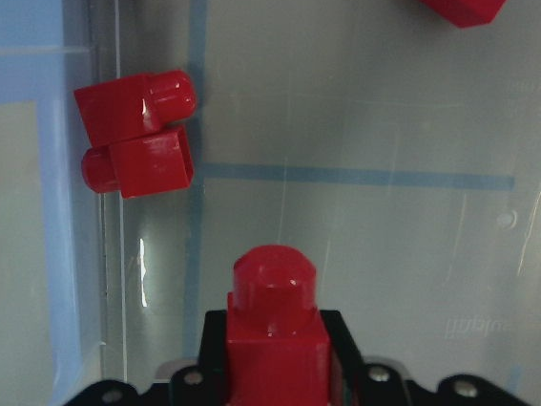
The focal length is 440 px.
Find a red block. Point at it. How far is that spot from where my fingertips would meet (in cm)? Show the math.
Where the fingertips would meet: at (272, 337), depth ≈ 16.0 cm
Red block: at (279, 348), depth ≈ 13.2 cm
Ahead = object depth - fingertip depth = 13.2 - 16.0 = -2.8 cm
Right of the fingertips ≈ 0.0 cm
Down from the fingertips ≈ -0.7 cm
Total distance = √(ahead² + right² + down²) = √((-2.8)² + 0.0² + (-0.7)²) = 2.9 cm
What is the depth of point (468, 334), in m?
0.313
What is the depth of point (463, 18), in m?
0.238
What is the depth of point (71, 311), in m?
0.255
